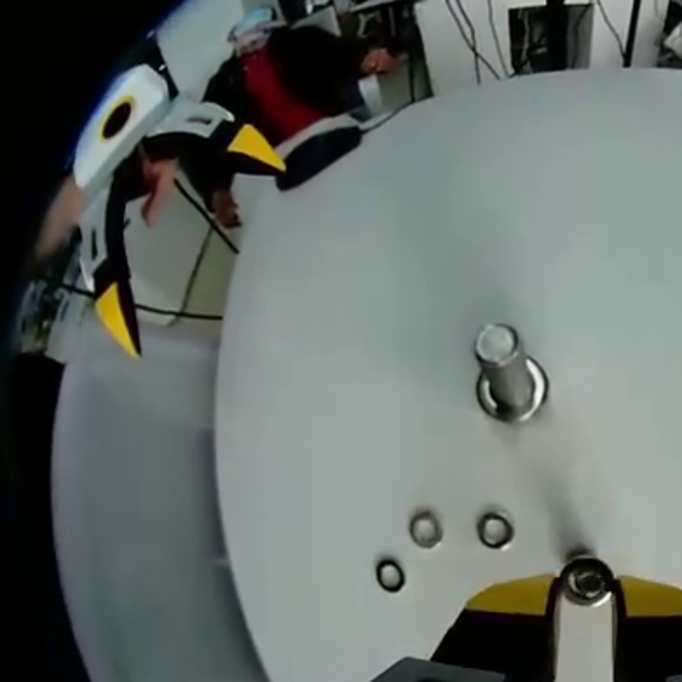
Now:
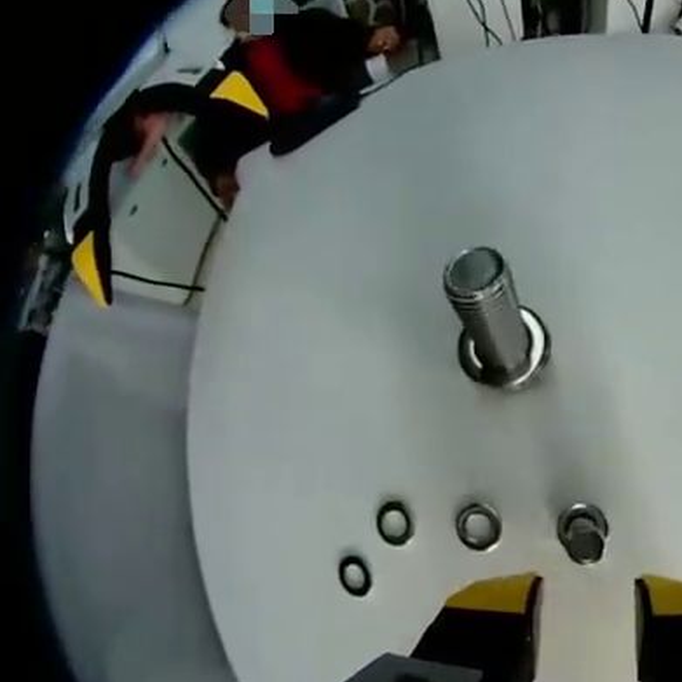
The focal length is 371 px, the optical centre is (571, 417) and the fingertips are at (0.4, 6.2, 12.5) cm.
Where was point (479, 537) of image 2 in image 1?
[495, 538]
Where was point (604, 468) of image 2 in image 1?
[598, 484]
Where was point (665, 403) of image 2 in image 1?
[644, 430]
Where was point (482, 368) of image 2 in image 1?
[496, 407]
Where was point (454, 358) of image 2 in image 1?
[470, 393]
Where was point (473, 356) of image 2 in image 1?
[488, 395]
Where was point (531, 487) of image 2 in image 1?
[537, 500]
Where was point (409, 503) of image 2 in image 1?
[436, 512]
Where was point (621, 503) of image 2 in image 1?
[612, 512]
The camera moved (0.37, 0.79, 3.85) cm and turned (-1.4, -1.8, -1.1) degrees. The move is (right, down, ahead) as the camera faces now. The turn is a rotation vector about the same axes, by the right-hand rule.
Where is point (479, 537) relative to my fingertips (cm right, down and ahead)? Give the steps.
In image 1: (495, 538)
Lens distortion: too large to triangulate
Estimated depth ≈ 13.8 cm
Right of the camera ≈ -3.6 cm
Down from the camera ≈ 4.7 cm
Offset = (right, down, depth) − fingertips = (-3.6, 4.7, 13.8) − (0.4, 6.2, 12.5) = (-4.0, -1.5, 1.3) cm
Between the fingers? maybe
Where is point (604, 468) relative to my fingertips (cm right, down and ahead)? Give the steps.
In image 1: (598, 484)
Lens distortion: small
Without the rotation = (598, 484) rotated by (1.4, 1.8, 1.1) degrees = (608, 475)
Disparity in y = 475 − 468 = 7 px, too small to triangulate
Estimated depth ≈ 14.5 cm
Right of the camera = (x − centre x) × depth ÷ focal length = (604 − 571) × 14.5 ÷ 371 = 1.3 cm
Down from the camera = (y − centre y) × depth ÷ focal length = (468 − 417) × 14.5 ÷ 371 = 2.0 cm
Offset = (right, down, depth) − fingertips = (1.3, 2.0, 14.5) − (0.4, 6.2, 12.5) = (0.9, -4.2, 2.0) cm
Between the fingers? no
